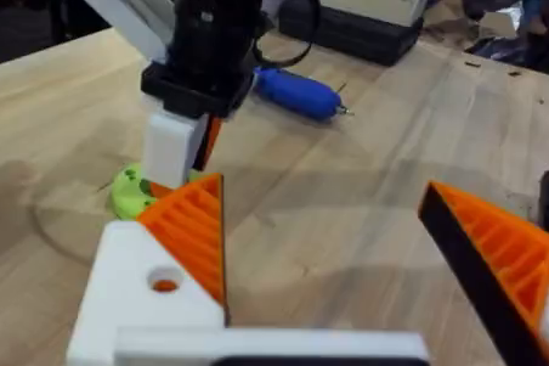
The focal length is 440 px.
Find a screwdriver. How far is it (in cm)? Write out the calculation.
Pixel: (296, 94)
Edge pixels: (293, 111), (305, 78)
Apparent span = sqrt((305 - 293)**2 + (111 - 78)**2) = 35 px
Actual span ~ 4.6 cm
Depth = focal length * actual span / apparent span = 440 * 4.6 / 35 = 57.8 cm
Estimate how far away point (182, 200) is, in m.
0.178
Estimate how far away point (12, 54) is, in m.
2.983
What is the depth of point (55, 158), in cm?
47.6
